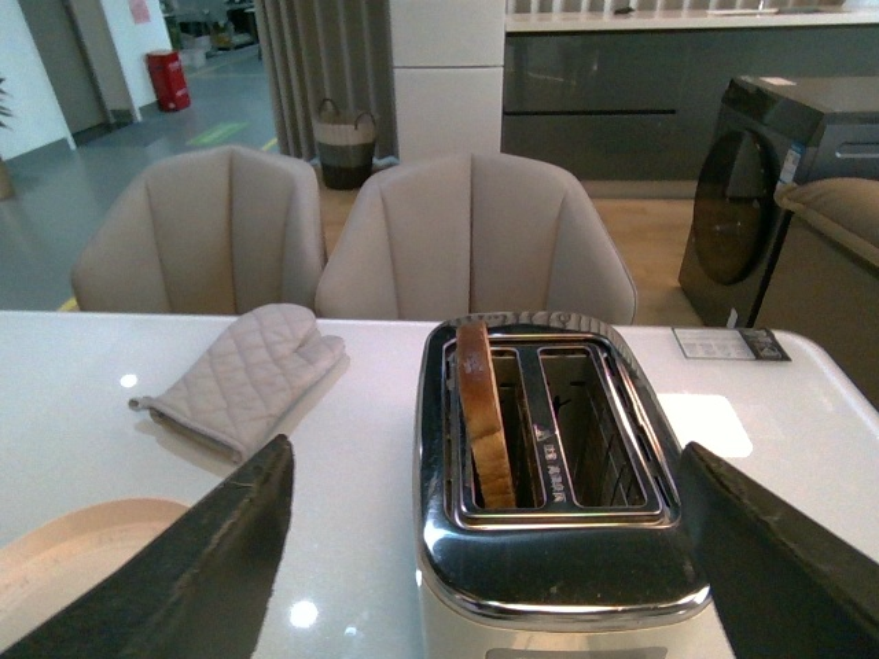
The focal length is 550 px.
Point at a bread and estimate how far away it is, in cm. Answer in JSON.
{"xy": [477, 387], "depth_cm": 30.5}
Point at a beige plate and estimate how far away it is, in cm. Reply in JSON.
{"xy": [50, 566], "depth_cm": 45.8}
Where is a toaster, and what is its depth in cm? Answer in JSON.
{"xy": [584, 570], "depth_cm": 24.8}
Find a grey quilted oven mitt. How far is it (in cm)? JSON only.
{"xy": [269, 356], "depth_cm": 68.3}
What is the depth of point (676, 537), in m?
0.26
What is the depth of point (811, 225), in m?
1.48
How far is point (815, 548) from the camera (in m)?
0.07
